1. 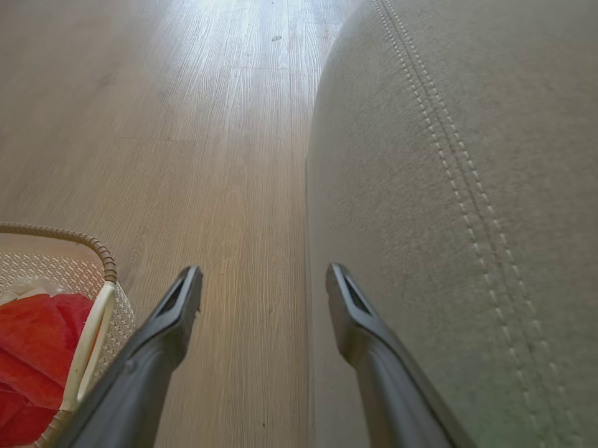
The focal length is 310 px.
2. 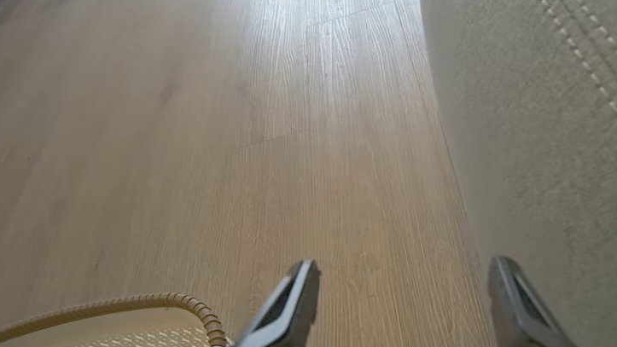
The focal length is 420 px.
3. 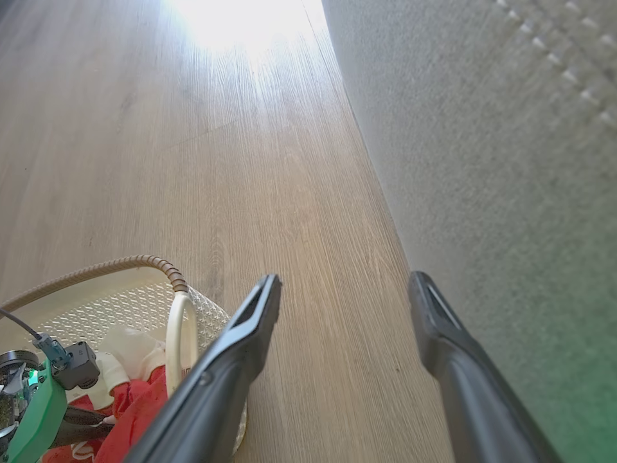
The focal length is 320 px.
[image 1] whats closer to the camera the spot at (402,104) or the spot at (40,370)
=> The spot at (402,104)
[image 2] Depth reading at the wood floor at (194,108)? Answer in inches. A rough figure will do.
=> 32in
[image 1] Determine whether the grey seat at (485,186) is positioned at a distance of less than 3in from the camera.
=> No
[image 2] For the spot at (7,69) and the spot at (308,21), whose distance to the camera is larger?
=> The spot at (7,69)
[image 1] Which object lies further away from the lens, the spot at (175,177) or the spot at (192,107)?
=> The spot at (192,107)
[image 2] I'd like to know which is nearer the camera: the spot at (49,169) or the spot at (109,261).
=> The spot at (109,261)
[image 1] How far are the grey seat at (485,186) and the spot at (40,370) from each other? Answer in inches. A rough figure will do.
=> 16in
